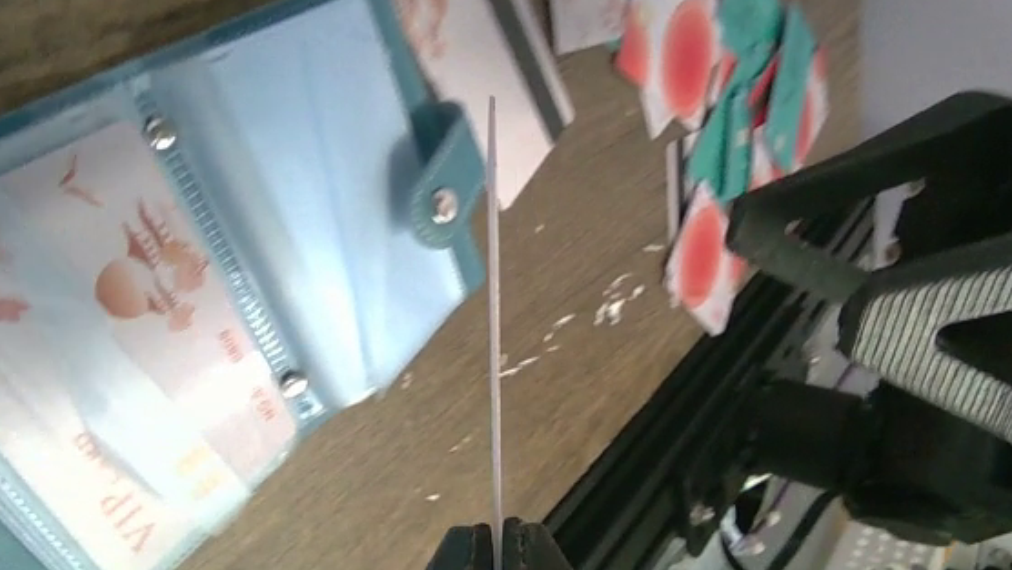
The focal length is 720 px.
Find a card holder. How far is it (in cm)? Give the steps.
Location: (273, 162)
Edge pixels: (84, 84), (253, 485)
Apparent span = √((253 − 84)² + (485 − 84)²) = 435 px
Real span ≈ 9.8 cm
Depth = focal length × real span ÷ apparent span = 720 × 9.8 ÷ 435 = 16.2 cm
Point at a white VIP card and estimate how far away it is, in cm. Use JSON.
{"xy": [68, 305], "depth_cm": 13.7}
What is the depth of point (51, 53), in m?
0.140
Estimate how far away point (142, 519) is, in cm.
15.5
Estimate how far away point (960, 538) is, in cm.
36.6
